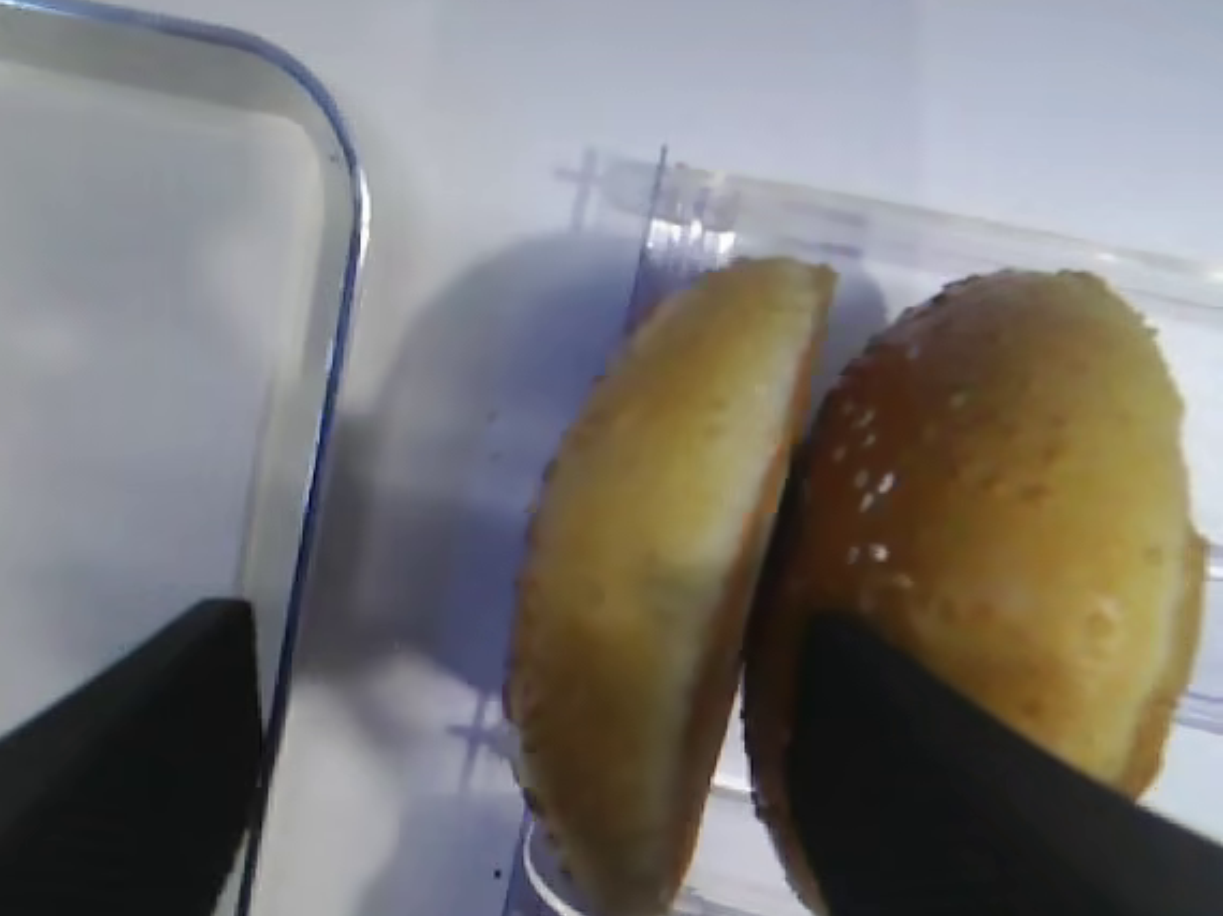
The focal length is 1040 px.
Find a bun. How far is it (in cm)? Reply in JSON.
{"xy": [657, 505], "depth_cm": 11.5}
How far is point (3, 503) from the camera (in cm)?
23.2
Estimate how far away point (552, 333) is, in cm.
21.1
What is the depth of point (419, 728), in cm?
22.7
